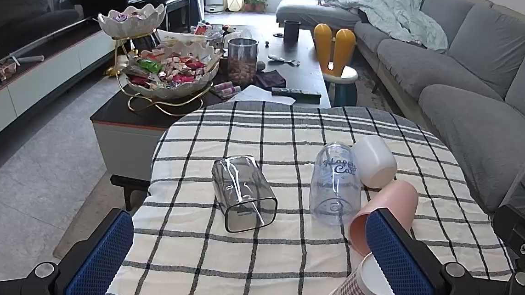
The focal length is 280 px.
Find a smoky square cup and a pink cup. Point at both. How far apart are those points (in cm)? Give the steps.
Smoky square cup: at (244, 193), depth ≈ 34.3 cm
Pink cup: at (397, 200), depth ≈ 32.3 cm
Gap in the image plane ≈ 19.9 cm
Depth gap = 34.3 − 32.3 = 2.0 cm
Straight-line distance = √(gap in the image plane² + depth gap²) = √(19.9² + 2.0²) = 20.0 cm
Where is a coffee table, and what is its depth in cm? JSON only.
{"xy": [298, 75], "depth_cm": 105.8}
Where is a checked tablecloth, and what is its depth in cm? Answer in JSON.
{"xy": [234, 283], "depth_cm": 29.4}
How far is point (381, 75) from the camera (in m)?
1.78
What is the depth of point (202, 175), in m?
0.45
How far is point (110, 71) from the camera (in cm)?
209.5
